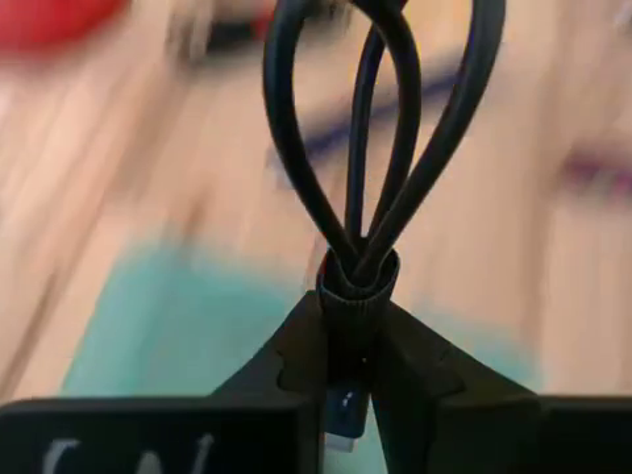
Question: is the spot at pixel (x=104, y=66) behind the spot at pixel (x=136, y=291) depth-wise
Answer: Yes.

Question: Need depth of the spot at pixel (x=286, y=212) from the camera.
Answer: About 26.8 cm.

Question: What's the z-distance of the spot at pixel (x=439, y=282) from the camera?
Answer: About 25.6 cm.

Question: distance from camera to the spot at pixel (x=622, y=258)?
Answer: About 26.4 cm.

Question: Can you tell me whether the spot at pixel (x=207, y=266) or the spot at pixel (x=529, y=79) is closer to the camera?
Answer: The spot at pixel (x=207, y=266).

